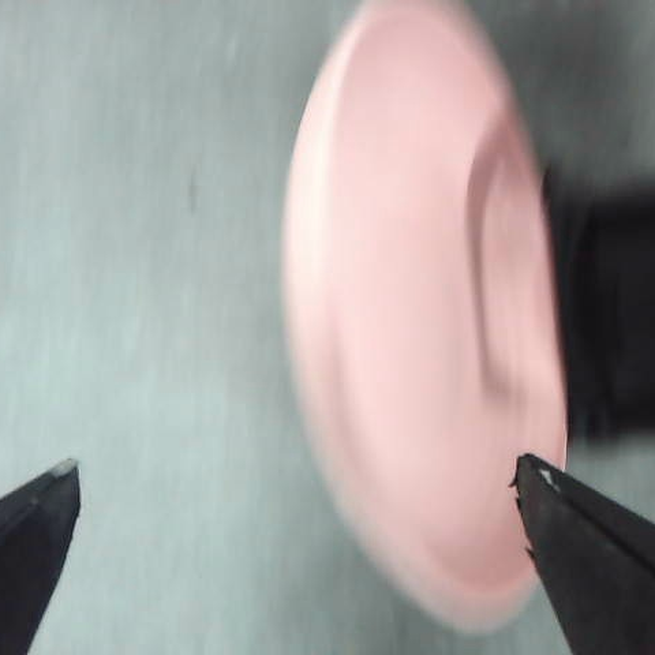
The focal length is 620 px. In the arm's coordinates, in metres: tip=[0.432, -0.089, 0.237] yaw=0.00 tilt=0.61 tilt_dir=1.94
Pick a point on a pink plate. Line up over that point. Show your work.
Pink plate: at (420, 341)
Spot straight below the gripper: (354, 471)
Offset right in the picture ≈ 0.018 m
Offset up in the picture ≈ 0.046 m
Picture right, in the arm's axes = (cos(yaw), sin(yaw)) = (cos(0.00), sin(0.00)) = (1.000, 0.000)
Picture up, in the arm's axes = (-sin(yaw), cos(yaw)) = (0.000, 1.000)
Move = offset right * picture right + offset up * picture up = 0.018 * (1.000, 0.000) + 0.046 * (0.000, 1.000) = (0.018, 0.046) m
Goal = tip + move = (0.432, -0.089) + (0.018, 0.046) = (0.450, -0.043) m
Length of the move = sqrt(0.018^2 + 0.046^2) = 0.049 m
Already lined up (within 0.02 m)? 0.049 >= 0.02, so no
